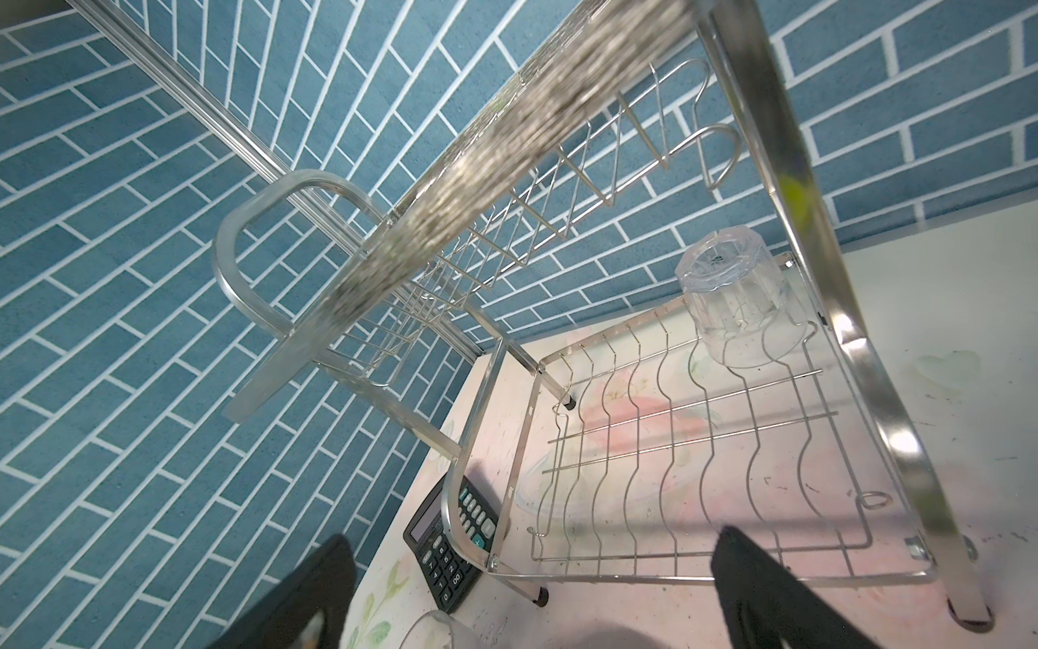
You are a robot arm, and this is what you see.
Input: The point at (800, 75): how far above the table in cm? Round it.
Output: around 17 cm
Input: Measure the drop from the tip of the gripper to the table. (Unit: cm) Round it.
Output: around 26 cm
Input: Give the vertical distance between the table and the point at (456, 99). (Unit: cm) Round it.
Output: around 37 cm
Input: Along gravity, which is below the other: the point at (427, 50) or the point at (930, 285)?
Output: the point at (930, 285)
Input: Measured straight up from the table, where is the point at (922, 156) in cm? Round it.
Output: around 5 cm
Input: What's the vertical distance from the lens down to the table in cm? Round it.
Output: around 33 cm
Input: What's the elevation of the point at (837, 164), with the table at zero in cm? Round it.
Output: around 8 cm
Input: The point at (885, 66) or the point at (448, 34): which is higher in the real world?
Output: the point at (448, 34)
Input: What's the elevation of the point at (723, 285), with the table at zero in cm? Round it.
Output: around 13 cm
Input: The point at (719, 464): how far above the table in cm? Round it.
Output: around 0 cm
